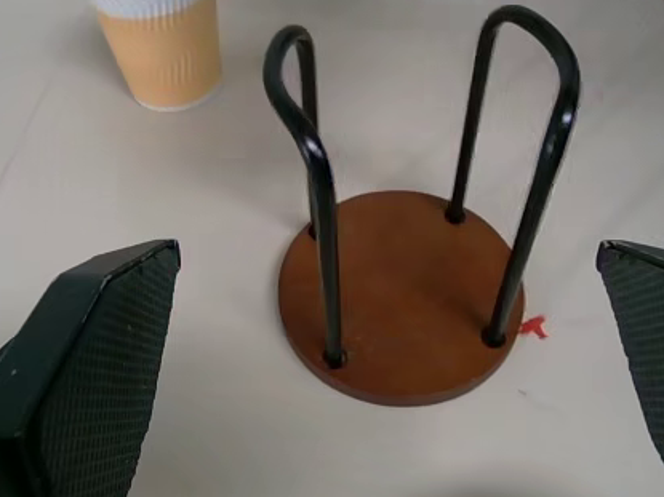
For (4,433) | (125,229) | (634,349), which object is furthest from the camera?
(125,229)

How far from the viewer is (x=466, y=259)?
0.280 metres

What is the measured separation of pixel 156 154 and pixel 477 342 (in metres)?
0.193

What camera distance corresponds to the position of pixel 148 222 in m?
0.307

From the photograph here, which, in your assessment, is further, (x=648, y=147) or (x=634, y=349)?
(x=648, y=147)

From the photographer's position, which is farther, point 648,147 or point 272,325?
point 648,147

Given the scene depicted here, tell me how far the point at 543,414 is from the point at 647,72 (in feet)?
0.746

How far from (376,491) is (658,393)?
15.9 cm

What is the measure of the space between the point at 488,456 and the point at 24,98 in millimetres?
320

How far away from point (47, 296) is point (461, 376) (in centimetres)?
19.7

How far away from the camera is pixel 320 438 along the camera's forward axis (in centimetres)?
24.3

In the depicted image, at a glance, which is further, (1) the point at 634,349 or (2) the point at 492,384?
(2) the point at 492,384

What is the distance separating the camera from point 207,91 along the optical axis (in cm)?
35.7

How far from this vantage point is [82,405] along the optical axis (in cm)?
6.9

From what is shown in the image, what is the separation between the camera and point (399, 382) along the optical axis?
0.808 feet

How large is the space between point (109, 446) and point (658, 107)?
355 mm

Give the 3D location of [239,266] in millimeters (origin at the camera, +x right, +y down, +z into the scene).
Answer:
(-42, 8, 289)

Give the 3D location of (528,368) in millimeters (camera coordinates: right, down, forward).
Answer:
(80, 48, 259)

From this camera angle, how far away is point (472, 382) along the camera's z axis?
24.8 centimetres

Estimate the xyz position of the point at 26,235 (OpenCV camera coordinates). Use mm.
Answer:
(-150, -6, 305)

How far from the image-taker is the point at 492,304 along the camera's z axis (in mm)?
267

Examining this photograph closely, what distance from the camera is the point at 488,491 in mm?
231

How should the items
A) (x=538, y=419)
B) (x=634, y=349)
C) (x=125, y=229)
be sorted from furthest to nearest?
(x=125, y=229) → (x=538, y=419) → (x=634, y=349)
